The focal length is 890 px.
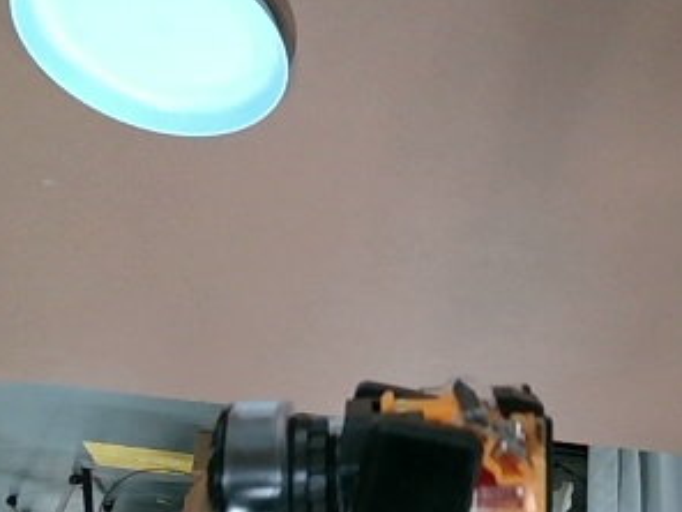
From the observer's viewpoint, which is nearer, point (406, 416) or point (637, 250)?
point (406, 416)

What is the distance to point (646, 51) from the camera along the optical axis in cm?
60.3

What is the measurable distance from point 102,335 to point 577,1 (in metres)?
0.73

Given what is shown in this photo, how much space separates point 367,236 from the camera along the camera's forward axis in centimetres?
84.4

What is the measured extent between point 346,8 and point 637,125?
0.23 m

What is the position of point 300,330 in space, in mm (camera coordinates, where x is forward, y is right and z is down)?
(1029, -43, 87)

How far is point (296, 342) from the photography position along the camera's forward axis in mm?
1061

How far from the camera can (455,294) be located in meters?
0.92

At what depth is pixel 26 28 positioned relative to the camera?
65.5cm

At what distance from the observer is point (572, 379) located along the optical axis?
41.57 inches

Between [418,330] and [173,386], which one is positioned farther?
[173,386]

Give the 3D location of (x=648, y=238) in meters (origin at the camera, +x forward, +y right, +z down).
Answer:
(0.786, 0.279, -0.016)

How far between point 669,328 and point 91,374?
2.445 feet

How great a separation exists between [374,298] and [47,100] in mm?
370

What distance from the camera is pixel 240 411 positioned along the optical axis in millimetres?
314

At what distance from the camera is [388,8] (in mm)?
608

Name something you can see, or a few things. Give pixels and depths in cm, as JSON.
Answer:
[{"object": "switch", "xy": [505, 487], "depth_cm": 34.0}]

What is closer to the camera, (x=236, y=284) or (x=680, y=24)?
(x=680, y=24)
